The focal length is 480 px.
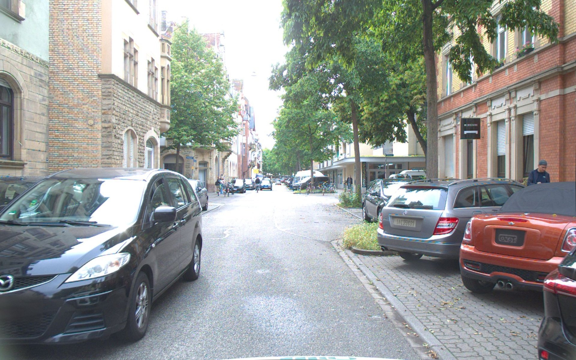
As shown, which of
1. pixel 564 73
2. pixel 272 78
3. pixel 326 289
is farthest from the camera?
pixel 272 78

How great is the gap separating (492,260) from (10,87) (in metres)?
12.4

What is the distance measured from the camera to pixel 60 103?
65.1 ft

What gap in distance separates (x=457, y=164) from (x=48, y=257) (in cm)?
2059

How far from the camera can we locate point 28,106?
13151 millimetres

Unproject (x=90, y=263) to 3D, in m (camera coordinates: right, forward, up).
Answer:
(-1.80, 4.30, -0.73)

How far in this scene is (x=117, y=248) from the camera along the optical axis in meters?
4.41

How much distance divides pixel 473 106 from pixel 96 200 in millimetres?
17322

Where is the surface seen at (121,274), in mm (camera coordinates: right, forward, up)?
(-1553, 4394, -846)

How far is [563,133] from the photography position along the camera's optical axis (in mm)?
13825

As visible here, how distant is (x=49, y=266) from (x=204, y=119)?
4242 cm

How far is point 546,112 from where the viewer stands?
47.8 feet

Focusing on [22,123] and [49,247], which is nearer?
[49,247]

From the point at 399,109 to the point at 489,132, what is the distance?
51.1 feet

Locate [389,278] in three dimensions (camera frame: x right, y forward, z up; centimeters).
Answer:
(148, 740, -148)

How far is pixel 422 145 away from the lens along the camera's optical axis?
38.1 m

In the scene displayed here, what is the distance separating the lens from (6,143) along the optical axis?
12.9 metres

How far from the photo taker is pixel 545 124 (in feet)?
47.9

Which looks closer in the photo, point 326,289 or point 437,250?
point 326,289

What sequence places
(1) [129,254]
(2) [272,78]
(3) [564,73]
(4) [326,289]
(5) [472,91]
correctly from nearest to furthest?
(1) [129,254], (4) [326,289], (3) [564,73], (5) [472,91], (2) [272,78]

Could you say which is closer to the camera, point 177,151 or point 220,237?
point 220,237

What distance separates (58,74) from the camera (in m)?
19.7

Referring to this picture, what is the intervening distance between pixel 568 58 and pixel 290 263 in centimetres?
1042
